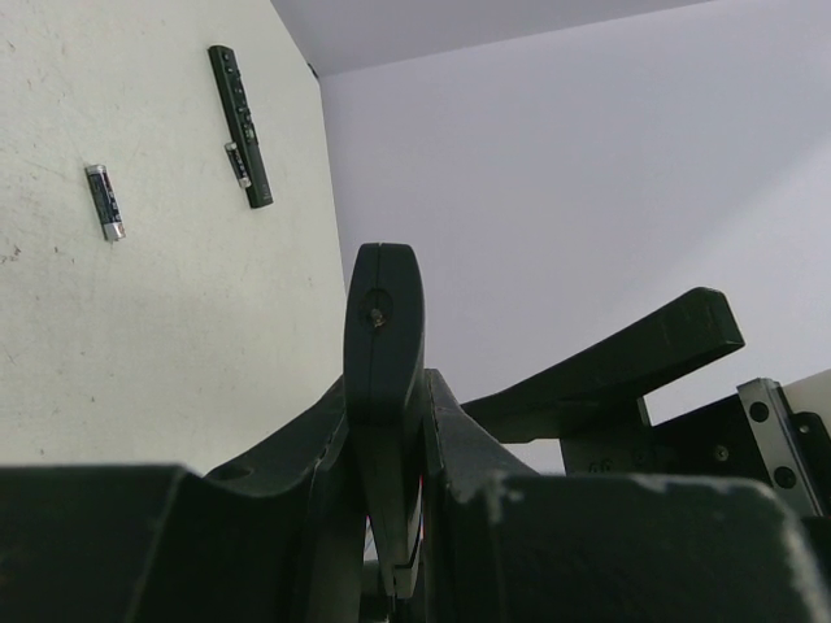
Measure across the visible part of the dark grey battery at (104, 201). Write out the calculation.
Actual size ~ 4.3 cm
Endpoints: (94, 165), (116, 240)
Size in the image = sqrt((116 - 94)**2 + (240 - 165)**2) = 78 px
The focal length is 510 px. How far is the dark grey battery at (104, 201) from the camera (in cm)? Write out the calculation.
Depth = focal length * actual size / size in the image = 510 * 4.3 / 78 = 28.1 cm
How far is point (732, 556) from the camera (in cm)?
3.0
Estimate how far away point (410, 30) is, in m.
0.820
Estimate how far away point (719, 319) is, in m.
0.157
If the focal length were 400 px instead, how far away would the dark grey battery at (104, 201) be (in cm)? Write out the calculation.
Depth = focal length * actual size / size in the image = 400 * 4.3 / 78 = 22.1 cm
